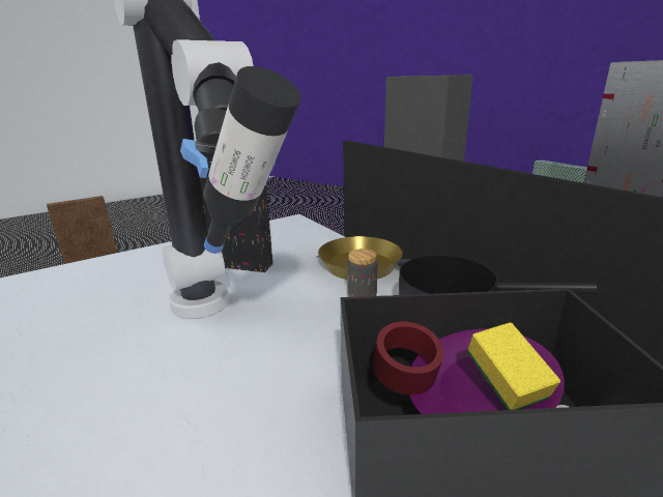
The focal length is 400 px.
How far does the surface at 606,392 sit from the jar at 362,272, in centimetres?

49.4

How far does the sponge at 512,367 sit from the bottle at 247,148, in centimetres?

41.7

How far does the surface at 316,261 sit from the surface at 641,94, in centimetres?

129.4

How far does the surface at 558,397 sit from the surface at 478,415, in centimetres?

14.8

